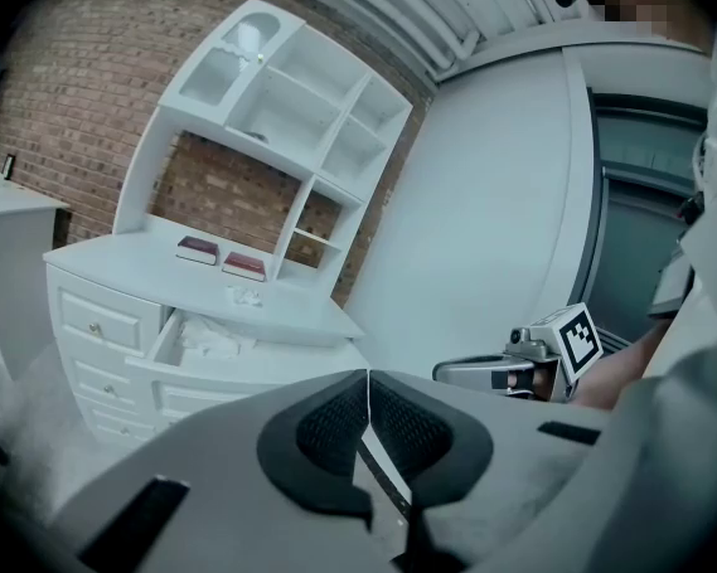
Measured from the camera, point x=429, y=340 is 85.5 cm away.
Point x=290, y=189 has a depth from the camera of 96.5 cm.
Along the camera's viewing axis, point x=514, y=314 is 59.2 cm out.
